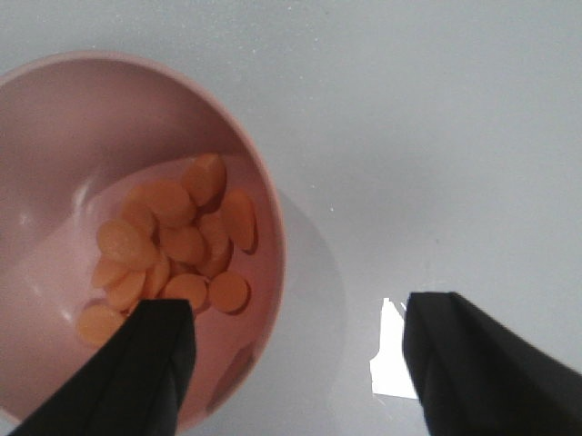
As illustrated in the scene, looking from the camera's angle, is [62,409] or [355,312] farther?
[355,312]

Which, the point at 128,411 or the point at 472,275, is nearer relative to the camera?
the point at 128,411

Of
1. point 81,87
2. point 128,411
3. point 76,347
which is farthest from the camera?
point 76,347

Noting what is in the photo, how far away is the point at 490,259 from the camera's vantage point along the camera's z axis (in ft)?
0.66

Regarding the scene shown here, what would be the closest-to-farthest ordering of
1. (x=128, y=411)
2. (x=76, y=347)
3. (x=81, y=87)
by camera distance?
(x=128, y=411) → (x=81, y=87) → (x=76, y=347)

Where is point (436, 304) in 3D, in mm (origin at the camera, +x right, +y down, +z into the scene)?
(33, 22, 101)

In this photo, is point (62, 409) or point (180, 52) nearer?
point (62, 409)

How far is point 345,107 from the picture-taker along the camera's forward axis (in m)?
0.20

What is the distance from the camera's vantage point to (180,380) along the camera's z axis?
0.10 metres

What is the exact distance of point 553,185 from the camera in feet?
0.65

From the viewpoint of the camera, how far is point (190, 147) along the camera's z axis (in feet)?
0.65

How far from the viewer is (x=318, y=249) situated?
20.8 centimetres

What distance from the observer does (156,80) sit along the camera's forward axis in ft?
0.53

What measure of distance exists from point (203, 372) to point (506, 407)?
0.12 meters

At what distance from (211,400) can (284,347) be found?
0.06 metres

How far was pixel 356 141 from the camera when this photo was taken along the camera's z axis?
8.08 inches

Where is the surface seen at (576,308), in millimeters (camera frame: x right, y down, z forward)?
(126, 44, 197)

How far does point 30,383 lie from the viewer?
0.17 meters

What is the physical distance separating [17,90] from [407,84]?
0.16m

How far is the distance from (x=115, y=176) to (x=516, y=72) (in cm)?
18.5

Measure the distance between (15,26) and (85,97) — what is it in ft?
0.25

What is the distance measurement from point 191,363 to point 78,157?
136 millimetres

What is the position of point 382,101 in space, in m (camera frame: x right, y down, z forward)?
(0.043, -0.048, 0.203)
